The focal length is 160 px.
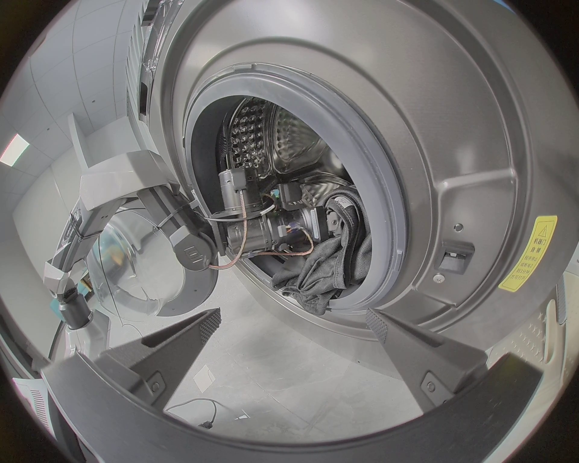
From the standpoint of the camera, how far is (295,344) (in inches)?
18.48

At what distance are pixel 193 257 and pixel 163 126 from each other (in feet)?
0.749

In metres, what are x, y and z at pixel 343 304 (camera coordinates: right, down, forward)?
(0.069, 0.093, 0.182)

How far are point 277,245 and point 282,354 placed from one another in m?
0.465

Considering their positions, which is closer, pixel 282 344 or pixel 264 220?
pixel 264 220

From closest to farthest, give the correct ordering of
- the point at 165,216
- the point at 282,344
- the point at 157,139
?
the point at 165,216
the point at 157,139
the point at 282,344

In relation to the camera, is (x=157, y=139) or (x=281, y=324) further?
(x=281, y=324)

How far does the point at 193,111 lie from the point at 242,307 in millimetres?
749

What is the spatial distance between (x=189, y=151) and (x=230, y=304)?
29.04 inches

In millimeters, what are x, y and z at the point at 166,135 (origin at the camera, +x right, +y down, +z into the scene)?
(-216, -168, 202)

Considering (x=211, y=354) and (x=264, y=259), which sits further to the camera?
(x=211, y=354)

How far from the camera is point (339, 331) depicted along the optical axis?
0.244 metres

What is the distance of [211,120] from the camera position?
0.156m

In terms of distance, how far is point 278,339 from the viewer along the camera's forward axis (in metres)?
0.504

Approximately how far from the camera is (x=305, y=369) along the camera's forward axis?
389 millimetres

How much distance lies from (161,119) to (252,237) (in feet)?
0.821

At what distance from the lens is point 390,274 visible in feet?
0.340

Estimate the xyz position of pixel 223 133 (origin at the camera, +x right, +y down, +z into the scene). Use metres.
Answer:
(-0.103, -0.153, 0.210)

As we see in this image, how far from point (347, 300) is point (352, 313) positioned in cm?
4.1

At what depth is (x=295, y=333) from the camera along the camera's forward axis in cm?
50.4

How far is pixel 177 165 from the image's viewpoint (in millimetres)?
260

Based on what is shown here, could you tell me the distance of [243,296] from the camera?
74.1 centimetres

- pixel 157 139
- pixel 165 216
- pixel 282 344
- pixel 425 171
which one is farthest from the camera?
pixel 282 344
